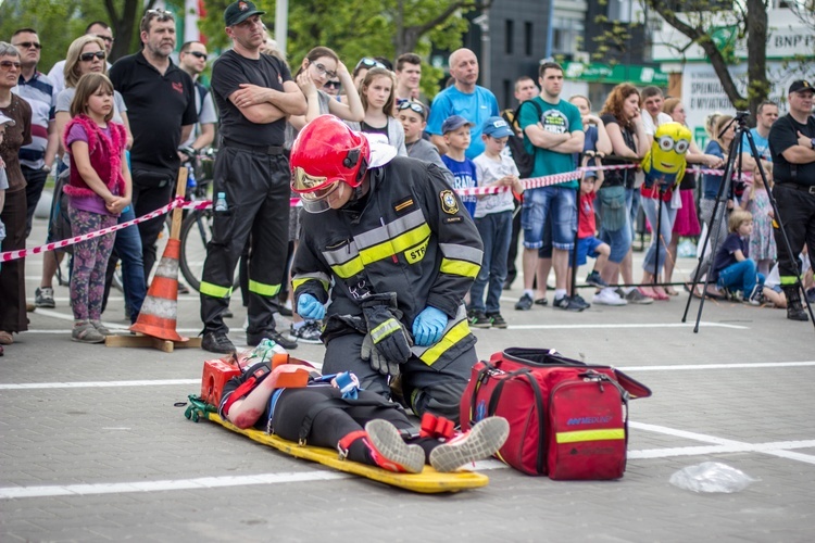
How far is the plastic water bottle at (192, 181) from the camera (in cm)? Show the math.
Edge pixels: (192, 168), (191, 192)
Actual span ≈ 25.0 cm
Apparent span = √((192 − 191)² + (192 − 168)²) = 24 px
Focal length ≈ 1250 px
Depth = focal length × actual span / apparent span = 1250 × 25.0 / 24 = 1302.1 cm
